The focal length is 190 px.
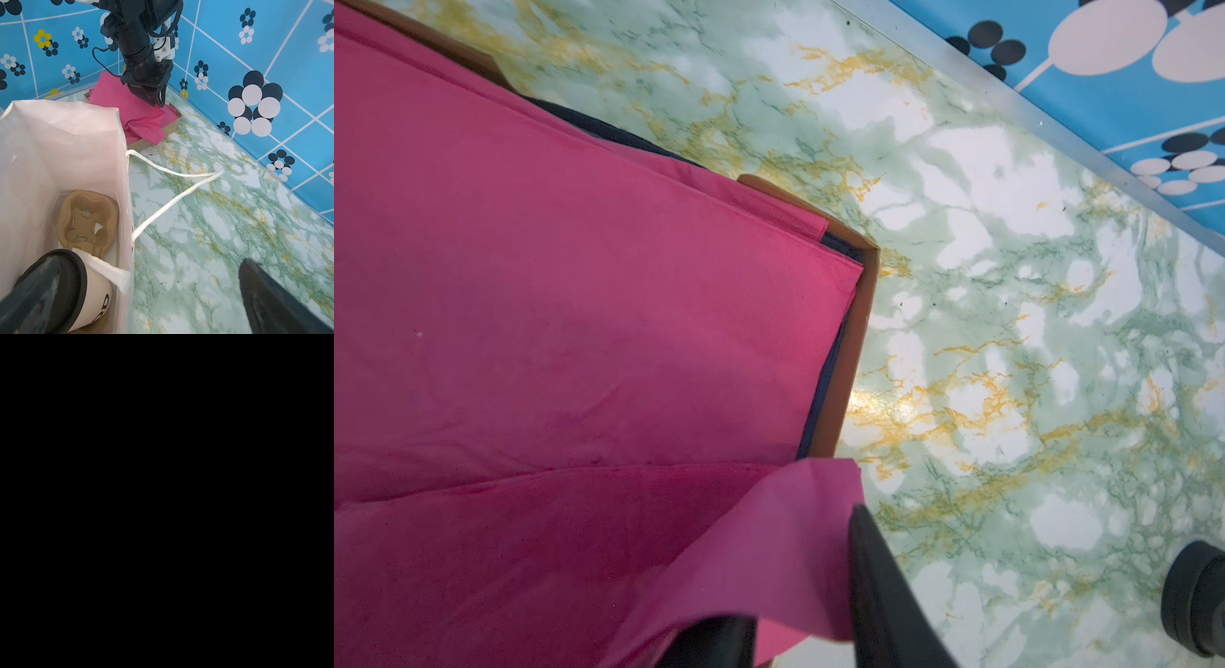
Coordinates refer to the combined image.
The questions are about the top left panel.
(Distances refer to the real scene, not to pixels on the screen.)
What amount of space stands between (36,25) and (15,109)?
440mm

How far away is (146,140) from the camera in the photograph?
0.487 m

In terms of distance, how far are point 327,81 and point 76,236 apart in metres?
0.607

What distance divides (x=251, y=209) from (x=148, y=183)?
268 millimetres

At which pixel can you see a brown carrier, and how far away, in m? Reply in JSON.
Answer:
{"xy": [87, 220], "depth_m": 0.371}

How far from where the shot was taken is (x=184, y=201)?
468 millimetres

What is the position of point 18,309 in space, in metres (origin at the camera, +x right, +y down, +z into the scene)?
(-0.052, 0.047, 0.061)

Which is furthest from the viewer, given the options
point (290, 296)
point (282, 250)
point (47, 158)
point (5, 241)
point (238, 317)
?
point (282, 250)

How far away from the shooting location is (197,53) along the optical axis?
61.2cm

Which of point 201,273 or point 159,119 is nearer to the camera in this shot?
point 201,273

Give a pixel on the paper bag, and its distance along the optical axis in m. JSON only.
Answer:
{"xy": [39, 138], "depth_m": 0.221}

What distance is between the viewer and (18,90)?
0.518 metres

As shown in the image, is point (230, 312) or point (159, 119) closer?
point (230, 312)

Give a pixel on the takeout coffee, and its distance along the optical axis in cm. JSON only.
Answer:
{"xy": [94, 290], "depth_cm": 24.4}

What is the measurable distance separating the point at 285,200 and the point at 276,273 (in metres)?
0.191

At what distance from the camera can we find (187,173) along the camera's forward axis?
51.3cm

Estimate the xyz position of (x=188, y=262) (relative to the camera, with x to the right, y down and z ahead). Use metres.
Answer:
(0.043, 0.184, 0.396)

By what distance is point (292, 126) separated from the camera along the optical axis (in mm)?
522

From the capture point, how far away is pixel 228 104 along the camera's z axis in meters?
0.614

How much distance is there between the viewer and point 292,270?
443 mm
